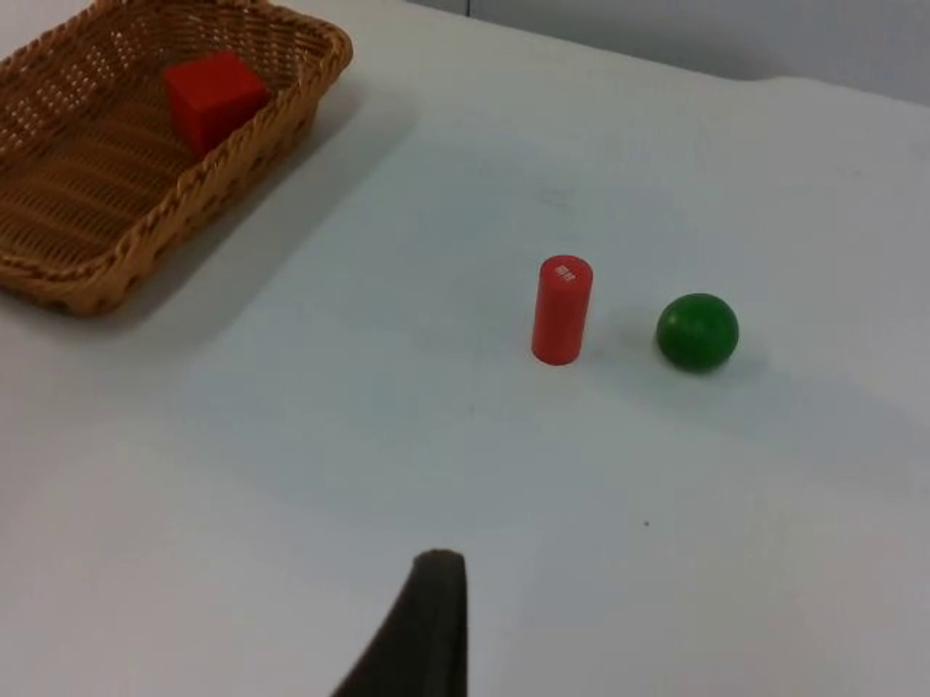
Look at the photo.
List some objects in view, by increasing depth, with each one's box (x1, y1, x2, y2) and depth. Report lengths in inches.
- red cylinder: [532, 256, 593, 366], 18.4 in
- green ball: [655, 293, 740, 372], 19.1 in
- red cube: [163, 51, 269, 157], 22.3 in
- brown wicker basket: [0, 0, 352, 315], 23.2 in

